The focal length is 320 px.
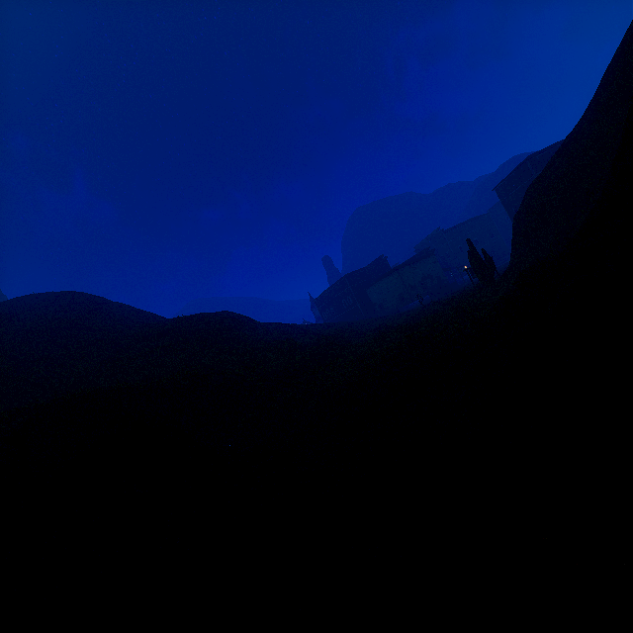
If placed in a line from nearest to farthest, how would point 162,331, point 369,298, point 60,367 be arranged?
point 60,367 < point 162,331 < point 369,298

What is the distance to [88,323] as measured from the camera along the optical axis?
3231cm

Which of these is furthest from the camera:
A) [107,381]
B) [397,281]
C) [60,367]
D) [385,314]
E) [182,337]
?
[385,314]

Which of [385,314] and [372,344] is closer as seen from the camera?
[372,344]

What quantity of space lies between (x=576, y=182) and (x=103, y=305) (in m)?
45.8

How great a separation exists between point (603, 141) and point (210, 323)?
1153 inches

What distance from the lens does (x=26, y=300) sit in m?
39.3

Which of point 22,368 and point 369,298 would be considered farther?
point 369,298

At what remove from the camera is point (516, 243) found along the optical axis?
22.3 m

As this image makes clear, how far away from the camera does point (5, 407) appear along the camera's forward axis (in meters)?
16.9

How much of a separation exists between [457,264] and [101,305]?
2540 inches

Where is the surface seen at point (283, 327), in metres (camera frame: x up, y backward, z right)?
(-1.50, -41.62, -4.36)

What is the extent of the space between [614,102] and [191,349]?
29.1 metres

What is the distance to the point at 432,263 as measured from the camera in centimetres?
5775

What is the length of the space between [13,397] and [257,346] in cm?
1499

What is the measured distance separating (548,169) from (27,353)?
39068 mm

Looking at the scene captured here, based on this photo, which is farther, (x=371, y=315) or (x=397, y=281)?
(x=371, y=315)

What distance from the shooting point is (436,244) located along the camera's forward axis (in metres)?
71.9

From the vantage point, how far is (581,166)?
1566 cm

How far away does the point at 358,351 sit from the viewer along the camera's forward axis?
22.5m

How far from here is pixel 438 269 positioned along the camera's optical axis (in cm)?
5800

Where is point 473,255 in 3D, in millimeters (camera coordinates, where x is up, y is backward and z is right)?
(4540, -23625, 11702)

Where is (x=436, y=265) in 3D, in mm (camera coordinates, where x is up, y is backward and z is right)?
(9339, -58031, 22034)
